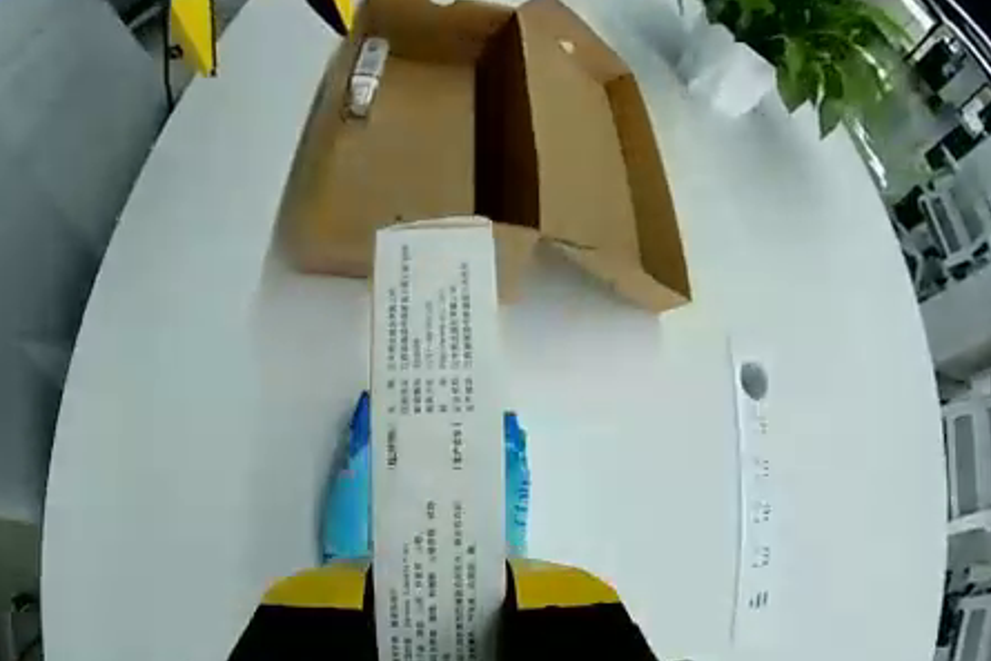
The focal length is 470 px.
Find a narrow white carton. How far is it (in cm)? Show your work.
Location: (435, 395)
Endpoints: (372, 477), (501, 475)
Apparent size = sqrt((501 - 372)^2 + (477 - 475)^2) = 129 px
Real size: about 2.6 cm
Distance = focal length * real size / apparent size = 470 * 2.6 / 129 = 9.5 cm
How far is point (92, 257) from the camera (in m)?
0.322
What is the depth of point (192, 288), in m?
0.325
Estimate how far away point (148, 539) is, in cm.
26.2
